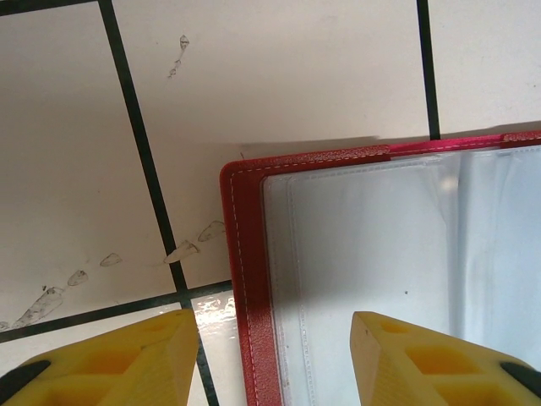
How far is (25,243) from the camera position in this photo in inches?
4.33

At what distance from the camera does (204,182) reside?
4.44 inches

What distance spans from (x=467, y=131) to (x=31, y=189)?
0.493 ft

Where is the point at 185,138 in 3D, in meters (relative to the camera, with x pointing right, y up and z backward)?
(-0.027, 0.022, -0.110)

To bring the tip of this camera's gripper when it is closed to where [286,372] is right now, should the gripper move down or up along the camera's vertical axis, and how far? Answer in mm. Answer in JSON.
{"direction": "down", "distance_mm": 30}

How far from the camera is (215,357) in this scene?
125mm

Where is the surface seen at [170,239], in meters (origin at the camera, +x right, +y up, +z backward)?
(-0.034, -0.012, -0.115)

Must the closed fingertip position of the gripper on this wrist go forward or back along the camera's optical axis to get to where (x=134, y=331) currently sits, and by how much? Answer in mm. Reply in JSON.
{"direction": "back", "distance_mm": 17}

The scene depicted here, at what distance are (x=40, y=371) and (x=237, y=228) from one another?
0.216 ft

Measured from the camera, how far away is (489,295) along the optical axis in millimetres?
123

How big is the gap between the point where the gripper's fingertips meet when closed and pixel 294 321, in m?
0.030

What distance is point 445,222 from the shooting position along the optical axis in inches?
4.54

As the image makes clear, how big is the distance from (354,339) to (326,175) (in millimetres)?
51

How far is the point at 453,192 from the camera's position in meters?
0.114

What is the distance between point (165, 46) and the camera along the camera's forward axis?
4.08 inches

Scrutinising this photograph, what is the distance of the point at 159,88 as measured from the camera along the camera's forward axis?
10.6 cm

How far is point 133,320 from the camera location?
0.119 meters

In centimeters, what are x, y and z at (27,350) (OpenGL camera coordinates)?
(-8.5, -5.1, -11.7)

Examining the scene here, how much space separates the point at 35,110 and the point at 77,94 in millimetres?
14

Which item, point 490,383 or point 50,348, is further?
point 50,348

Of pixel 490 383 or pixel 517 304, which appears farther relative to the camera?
pixel 517 304

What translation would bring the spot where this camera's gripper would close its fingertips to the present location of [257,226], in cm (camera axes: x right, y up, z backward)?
(-0.5, 2.7, -2.0)

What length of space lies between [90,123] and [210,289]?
0.223 feet

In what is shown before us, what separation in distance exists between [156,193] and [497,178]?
11.8cm
